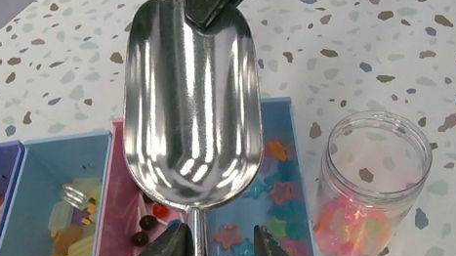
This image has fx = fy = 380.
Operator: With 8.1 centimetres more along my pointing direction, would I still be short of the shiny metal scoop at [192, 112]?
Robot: No.
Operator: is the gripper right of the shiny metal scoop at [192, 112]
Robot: Yes.
